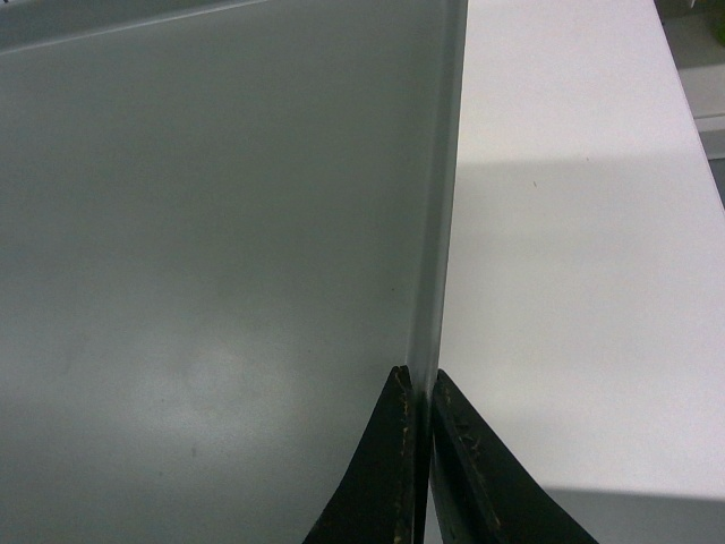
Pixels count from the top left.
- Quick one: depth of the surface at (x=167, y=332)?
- The surface at (x=167, y=332) sits about 12.9 centimeters away.
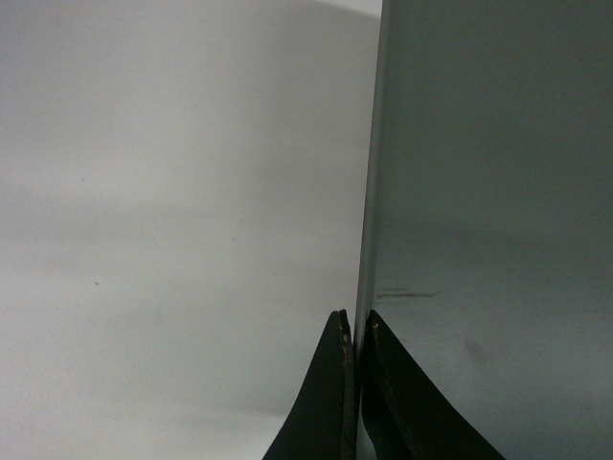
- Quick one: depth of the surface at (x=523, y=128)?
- The surface at (x=523, y=128) sits about 12.3 centimeters away.
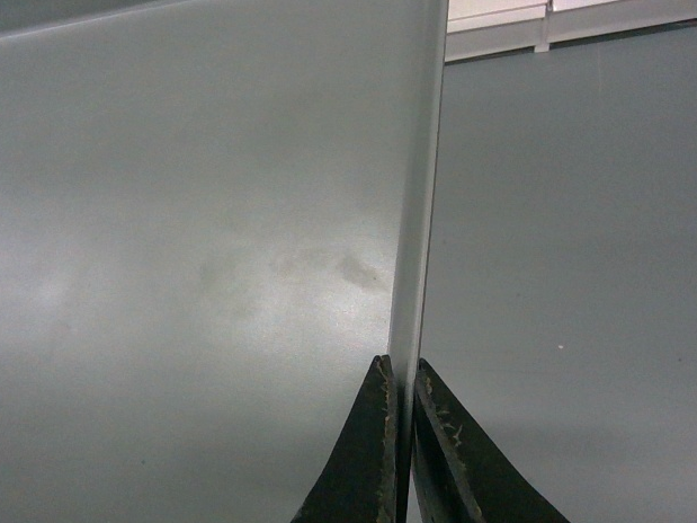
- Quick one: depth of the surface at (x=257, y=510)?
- The surface at (x=257, y=510) sits about 10.2 centimeters away.
